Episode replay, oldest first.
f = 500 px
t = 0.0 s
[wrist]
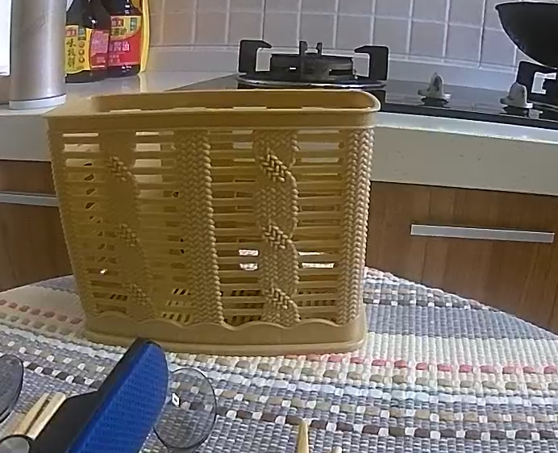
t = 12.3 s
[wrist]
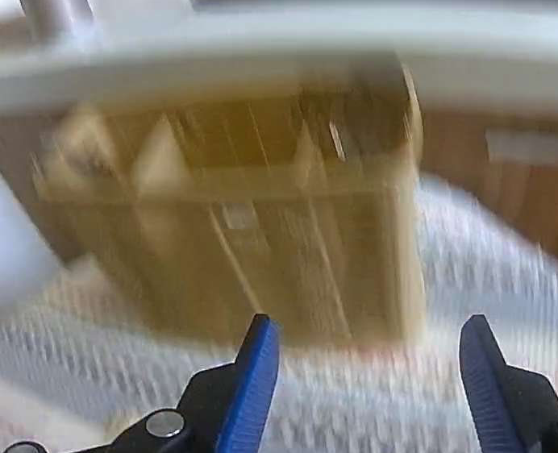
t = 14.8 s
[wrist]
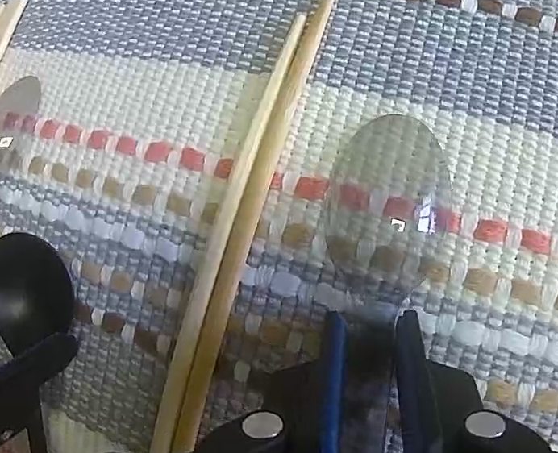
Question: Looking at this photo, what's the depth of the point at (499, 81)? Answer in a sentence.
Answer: I'd say 5.0 in.

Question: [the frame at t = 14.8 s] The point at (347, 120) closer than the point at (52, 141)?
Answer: Yes.

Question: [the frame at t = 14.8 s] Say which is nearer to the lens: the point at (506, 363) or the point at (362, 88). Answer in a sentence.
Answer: Pretty sure it's the point at (506, 363).

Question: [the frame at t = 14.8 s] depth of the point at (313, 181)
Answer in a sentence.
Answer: The point at (313, 181) sits about 5.4 in away.

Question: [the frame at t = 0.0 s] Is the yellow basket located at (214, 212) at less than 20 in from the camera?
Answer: Yes.

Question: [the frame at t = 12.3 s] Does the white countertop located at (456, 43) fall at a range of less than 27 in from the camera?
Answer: Yes.

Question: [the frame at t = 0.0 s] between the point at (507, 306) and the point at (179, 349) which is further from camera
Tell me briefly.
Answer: The point at (507, 306), I'd say.

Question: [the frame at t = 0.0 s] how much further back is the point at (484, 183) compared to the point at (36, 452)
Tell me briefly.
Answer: 13.2 in.

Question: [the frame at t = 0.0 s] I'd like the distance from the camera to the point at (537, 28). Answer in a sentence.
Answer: I'd estimate 23.0 in.

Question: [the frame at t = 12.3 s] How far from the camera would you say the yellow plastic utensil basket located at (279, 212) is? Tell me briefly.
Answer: About 8.0 in from the camera.

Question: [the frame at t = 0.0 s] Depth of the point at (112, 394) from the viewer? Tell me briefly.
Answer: Estimated at 3.6 in.

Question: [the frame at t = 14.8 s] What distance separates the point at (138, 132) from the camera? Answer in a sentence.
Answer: I'd estimate 6.2 in.

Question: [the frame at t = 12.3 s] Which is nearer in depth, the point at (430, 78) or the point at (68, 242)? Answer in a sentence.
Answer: The point at (430, 78) is closest.

